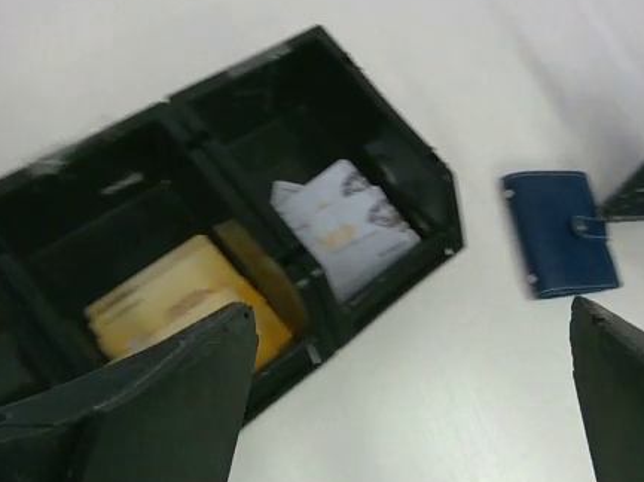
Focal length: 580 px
Query: Quick one: in the image, is the white card seen at (347,226) right of the orange-tan credit card seen at (174,301) or left of it?
Result: right
Query: Starting from the orange-tan credit card seen at (174,301), which way in the image do you go to reach the white card seen at (347,226): up or down?
Result: up
